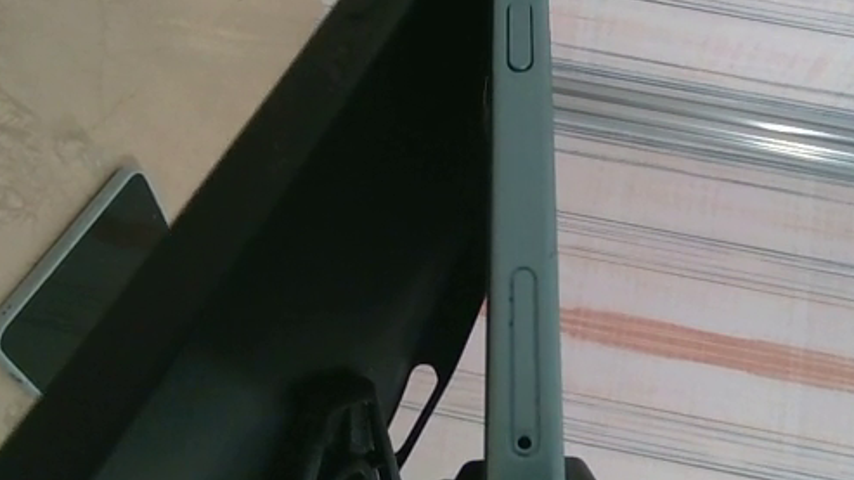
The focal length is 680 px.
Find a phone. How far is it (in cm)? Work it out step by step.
Position in the image: (35, 333)
Endpoints: (6, 368), (150, 188)
Apparent size = √((150 − 6)² + (368 − 188)²) = 231 px
Real size ≈ 14.6 cm
Distance = focal length × real size / apparent size = 680 × 14.6 / 231 = 43.0 cm
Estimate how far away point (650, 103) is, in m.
0.760
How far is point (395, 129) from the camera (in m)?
0.095
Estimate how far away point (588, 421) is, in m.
0.679
